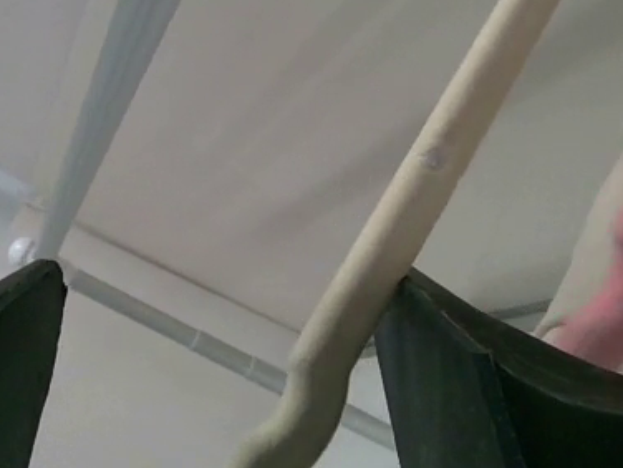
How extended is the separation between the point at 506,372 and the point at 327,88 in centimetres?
48.7

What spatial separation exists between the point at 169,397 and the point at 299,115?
58.3 centimetres

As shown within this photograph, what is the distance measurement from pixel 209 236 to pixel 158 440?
32.7cm

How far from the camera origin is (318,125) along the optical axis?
23.62 inches

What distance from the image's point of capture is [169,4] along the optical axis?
0.696 ft

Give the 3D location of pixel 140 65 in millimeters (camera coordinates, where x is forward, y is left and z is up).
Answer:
(248, 67, 66)

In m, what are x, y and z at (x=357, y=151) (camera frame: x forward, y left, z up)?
(0.617, -0.041, 0.077)

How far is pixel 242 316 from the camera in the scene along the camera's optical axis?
109.3 cm

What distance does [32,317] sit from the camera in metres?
0.123

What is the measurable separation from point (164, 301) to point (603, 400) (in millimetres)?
1007

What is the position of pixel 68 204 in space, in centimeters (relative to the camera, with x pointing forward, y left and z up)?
(41.7, 16.0, 1.9)

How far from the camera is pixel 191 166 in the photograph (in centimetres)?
74.9

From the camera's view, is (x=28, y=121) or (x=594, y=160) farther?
(x=28, y=121)

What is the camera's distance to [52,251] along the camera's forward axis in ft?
1.764

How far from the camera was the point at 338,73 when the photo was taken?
530mm

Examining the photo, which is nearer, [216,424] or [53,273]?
[53,273]

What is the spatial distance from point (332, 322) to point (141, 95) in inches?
22.54

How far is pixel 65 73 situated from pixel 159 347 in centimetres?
50.2

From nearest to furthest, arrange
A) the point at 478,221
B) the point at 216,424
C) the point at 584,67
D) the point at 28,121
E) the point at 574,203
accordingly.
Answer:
1. the point at 584,67
2. the point at 574,203
3. the point at 478,221
4. the point at 28,121
5. the point at 216,424

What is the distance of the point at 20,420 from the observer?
118mm

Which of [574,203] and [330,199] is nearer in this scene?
[574,203]

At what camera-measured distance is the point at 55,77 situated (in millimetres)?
668

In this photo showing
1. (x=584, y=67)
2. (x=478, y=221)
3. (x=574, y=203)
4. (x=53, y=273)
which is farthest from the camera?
(x=478, y=221)
